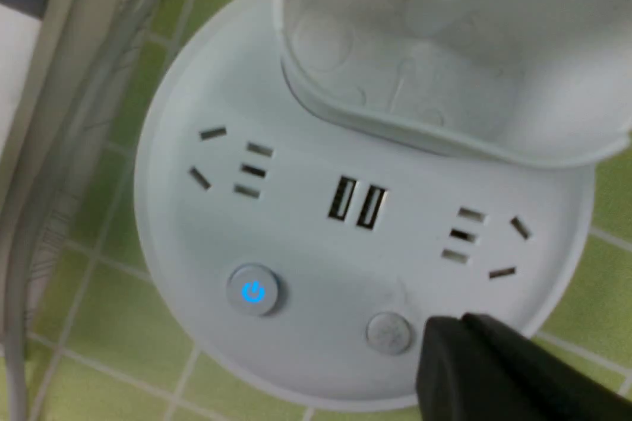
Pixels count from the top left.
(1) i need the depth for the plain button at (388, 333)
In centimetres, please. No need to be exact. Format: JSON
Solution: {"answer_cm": 16}
